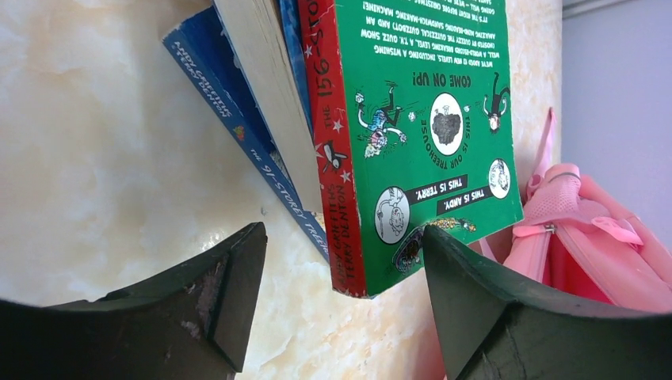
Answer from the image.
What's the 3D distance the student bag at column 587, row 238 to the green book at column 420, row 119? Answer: 303 mm.
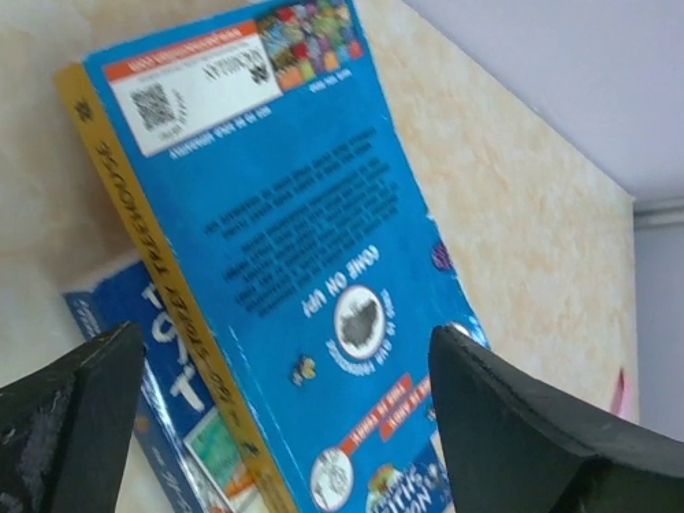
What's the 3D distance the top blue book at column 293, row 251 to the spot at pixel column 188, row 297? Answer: 46 mm.
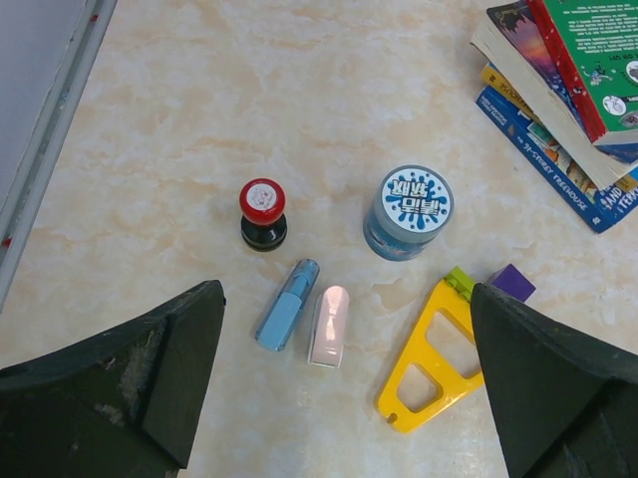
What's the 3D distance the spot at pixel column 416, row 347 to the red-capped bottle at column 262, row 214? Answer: 170 mm.
